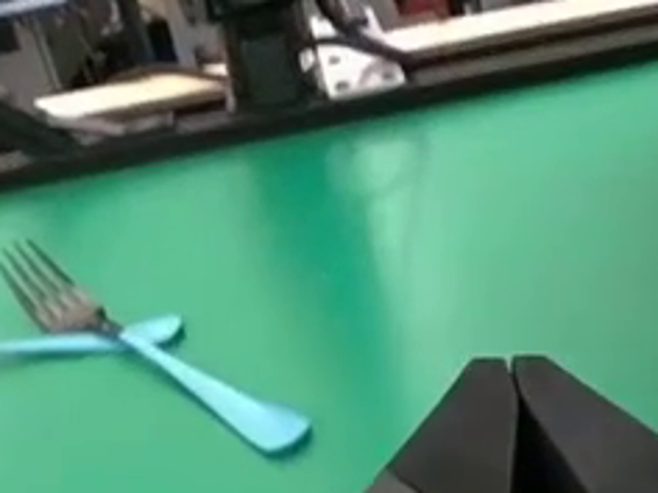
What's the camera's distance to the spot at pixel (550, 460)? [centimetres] 7.9
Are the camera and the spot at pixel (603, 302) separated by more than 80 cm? Nope
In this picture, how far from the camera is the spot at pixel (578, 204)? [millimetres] 432
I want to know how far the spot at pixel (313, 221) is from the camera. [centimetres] 46.6
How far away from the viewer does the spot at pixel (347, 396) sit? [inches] 13.4
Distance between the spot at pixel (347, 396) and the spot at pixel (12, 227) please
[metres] 0.266
